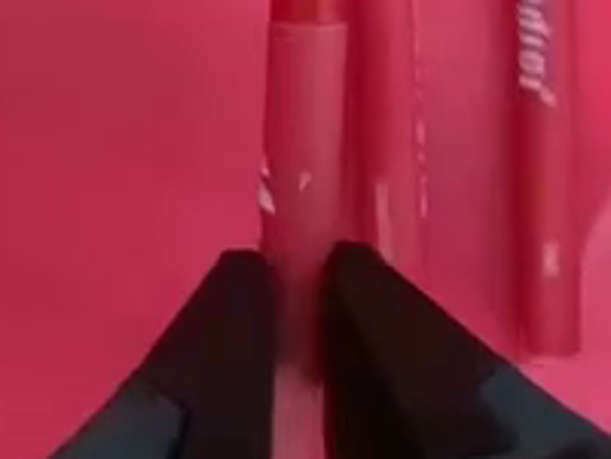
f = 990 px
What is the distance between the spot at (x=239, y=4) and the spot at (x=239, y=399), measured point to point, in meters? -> Around 0.069 meters
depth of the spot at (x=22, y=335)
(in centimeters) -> Around 13.1 centimeters
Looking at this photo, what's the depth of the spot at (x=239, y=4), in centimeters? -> Around 12.8 centimeters
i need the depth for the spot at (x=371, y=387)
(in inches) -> Around 3.1 inches
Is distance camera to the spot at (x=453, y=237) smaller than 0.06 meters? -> No
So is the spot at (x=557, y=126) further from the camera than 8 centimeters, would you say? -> Yes
